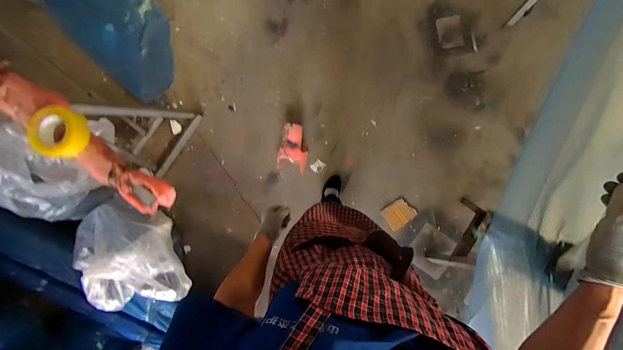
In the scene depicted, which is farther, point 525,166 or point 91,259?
point 91,259

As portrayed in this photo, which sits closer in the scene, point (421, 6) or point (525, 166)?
point (525, 166)

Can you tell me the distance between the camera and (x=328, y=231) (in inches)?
25.68

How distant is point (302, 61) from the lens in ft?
4.71

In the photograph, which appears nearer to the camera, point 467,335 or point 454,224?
point 467,335

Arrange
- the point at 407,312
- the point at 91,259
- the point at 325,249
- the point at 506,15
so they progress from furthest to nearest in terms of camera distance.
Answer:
the point at 506,15
the point at 91,259
the point at 325,249
the point at 407,312

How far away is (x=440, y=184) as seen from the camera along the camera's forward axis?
4.705 ft

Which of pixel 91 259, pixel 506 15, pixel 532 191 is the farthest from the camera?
pixel 506 15

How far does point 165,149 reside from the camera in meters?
1.48

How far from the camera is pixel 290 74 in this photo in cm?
143.9

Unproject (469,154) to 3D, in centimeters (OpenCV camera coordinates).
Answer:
(83.4, -10.8, 141.1)

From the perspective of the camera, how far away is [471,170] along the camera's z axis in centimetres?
143.2

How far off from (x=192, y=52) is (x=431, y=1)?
4.366 ft

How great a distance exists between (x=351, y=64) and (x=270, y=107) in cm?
48.7

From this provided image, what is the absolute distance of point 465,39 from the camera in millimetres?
1438

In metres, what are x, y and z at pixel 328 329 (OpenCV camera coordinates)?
(0.016, 0.143, 0.247)

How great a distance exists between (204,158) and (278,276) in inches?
45.41

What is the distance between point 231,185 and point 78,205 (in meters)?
0.69

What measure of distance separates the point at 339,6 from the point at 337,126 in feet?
2.13

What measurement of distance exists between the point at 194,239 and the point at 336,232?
3.691ft

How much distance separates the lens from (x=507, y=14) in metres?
1.36

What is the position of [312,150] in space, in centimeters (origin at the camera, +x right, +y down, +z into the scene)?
(0.3, -13.1, 144.3)

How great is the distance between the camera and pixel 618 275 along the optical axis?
32.0 centimetres
